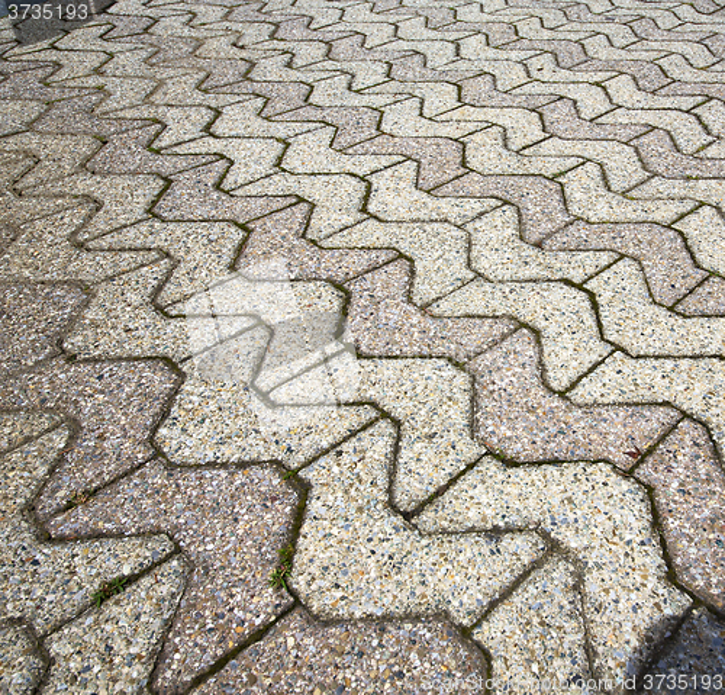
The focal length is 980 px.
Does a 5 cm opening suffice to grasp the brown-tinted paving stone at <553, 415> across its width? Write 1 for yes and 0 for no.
0
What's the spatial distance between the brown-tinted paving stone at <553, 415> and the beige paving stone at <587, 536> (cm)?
12.9 cm
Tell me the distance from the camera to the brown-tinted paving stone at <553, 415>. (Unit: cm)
85.2 cm
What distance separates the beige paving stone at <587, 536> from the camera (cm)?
75.6 cm
